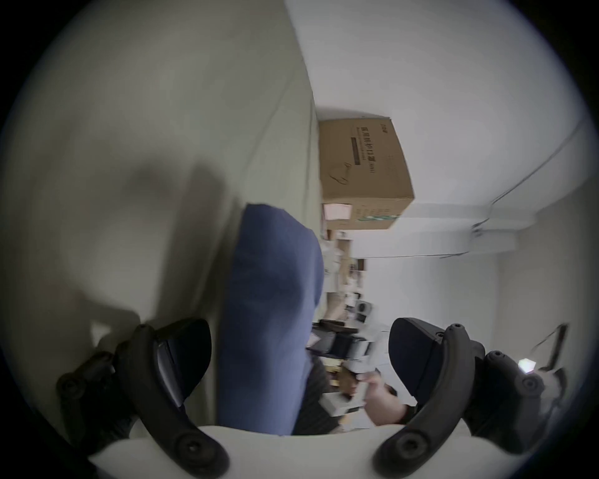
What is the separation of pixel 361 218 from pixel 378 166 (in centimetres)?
32.8

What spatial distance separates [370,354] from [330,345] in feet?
0.256

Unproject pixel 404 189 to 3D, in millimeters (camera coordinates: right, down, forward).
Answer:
(544, -264, 793)

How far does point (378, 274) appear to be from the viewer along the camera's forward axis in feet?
10.006

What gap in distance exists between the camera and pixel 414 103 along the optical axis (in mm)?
709

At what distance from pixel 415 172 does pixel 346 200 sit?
109.1 cm

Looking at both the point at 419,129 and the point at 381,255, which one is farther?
the point at 381,255

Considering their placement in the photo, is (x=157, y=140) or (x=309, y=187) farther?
(x=309, y=187)

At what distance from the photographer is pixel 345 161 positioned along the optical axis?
0.885 m

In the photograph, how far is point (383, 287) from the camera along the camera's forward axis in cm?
297.8

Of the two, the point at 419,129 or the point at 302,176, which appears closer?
the point at 302,176

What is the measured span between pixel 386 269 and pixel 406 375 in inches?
133.99

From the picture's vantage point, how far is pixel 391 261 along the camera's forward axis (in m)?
3.063

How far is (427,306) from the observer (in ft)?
8.928

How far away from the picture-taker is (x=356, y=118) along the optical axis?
94.4cm

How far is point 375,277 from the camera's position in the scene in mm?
3049

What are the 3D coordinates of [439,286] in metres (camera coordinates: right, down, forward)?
(2.800, 0.919, 2.767)

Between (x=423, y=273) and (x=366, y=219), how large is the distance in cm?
283.6

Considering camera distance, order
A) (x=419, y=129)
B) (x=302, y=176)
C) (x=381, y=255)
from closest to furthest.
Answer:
1. (x=302, y=176)
2. (x=419, y=129)
3. (x=381, y=255)

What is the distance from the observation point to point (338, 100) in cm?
81.3

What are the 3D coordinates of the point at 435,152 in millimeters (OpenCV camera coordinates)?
(1116, -722, 1059)

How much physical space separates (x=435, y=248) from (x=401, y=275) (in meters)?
0.895

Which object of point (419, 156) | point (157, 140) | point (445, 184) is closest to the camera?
point (157, 140)
